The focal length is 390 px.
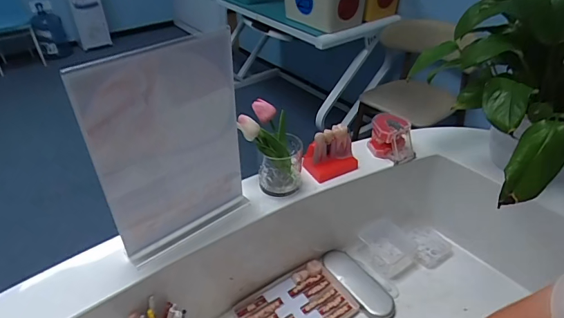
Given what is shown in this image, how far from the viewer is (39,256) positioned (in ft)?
6.536

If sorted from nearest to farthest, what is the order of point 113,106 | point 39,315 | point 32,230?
point 113,106, point 39,315, point 32,230

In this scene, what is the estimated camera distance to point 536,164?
488mm

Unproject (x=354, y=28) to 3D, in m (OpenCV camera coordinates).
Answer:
(0.408, -0.736, 2.198)

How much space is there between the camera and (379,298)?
73.8 cm

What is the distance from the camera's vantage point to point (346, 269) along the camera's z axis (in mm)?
790

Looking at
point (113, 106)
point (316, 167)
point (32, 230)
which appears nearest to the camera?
point (113, 106)

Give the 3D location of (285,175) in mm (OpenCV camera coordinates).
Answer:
(5, 29, 669)

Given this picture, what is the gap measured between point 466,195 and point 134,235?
634mm

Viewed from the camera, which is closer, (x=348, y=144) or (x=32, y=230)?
(x=348, y=144)

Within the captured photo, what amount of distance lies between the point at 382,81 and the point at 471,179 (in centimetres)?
172.6

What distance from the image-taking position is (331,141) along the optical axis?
731 mm

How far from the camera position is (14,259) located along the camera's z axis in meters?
1.939

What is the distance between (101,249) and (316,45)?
75.79 inches

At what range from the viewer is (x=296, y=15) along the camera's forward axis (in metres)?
2.432

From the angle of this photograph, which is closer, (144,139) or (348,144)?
(144,139)

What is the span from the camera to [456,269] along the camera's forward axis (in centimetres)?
80.5

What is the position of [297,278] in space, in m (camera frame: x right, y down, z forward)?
(0.031, 0.238, 0.776)

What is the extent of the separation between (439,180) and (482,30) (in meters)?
0.294

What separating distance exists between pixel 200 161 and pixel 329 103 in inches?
76.50

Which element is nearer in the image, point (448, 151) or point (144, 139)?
point (144, 139)

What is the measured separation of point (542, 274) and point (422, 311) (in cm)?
24.5

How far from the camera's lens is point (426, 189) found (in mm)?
812
